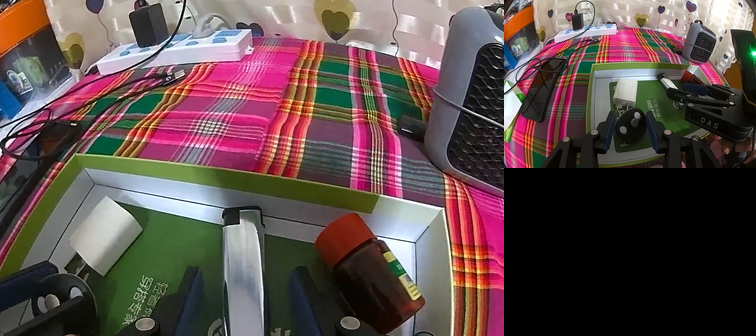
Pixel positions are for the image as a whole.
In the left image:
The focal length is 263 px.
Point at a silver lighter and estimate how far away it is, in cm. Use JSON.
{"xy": [244, 275], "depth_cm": 12.4}
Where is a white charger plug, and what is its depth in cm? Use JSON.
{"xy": [105, 235], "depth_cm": 13.4}
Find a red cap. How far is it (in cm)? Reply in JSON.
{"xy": [345, 240], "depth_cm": 11.0}
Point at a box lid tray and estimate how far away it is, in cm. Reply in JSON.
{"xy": [204, 170], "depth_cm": 13.7}
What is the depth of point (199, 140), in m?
0.204
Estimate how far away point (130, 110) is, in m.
0.254
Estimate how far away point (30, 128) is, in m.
0.292
